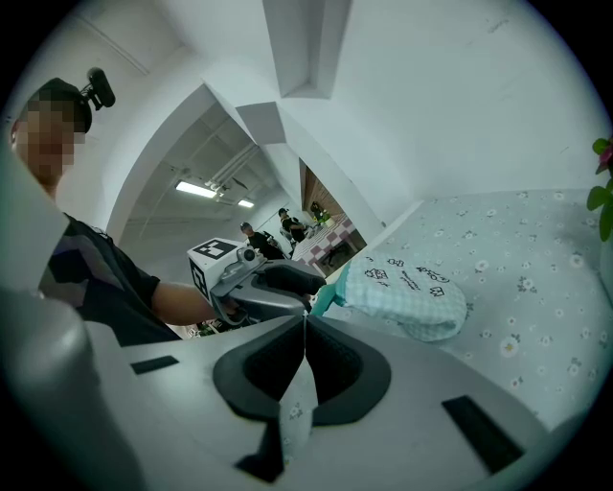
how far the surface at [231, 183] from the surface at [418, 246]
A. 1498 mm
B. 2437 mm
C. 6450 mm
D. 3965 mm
D. 3965 mm
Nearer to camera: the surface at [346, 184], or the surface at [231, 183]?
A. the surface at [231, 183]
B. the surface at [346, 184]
B. the surface at [346, 184]
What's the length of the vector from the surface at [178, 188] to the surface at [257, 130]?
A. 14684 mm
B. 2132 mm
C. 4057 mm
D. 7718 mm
B. 2132 mm
